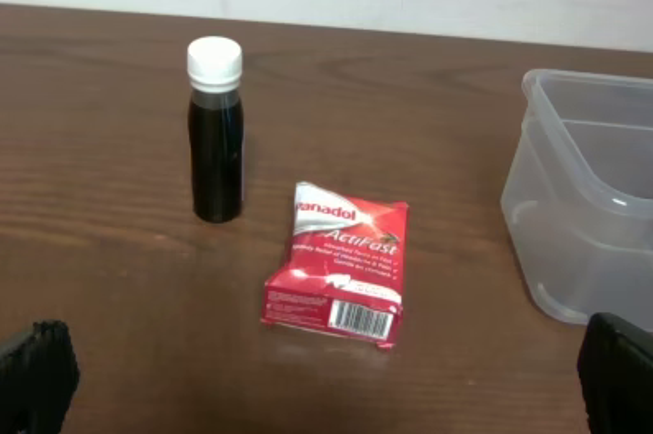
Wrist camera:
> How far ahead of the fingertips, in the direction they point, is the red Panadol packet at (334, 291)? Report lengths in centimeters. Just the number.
13.9
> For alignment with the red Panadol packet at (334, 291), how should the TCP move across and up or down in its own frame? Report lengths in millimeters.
10 right, then 106 down
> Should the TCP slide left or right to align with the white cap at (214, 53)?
left
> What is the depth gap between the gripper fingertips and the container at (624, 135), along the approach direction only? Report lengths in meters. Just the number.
0.236
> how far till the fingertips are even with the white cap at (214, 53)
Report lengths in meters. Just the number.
0.208
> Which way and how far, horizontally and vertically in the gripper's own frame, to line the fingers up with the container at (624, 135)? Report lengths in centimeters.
19.5 right, then 6.4 down
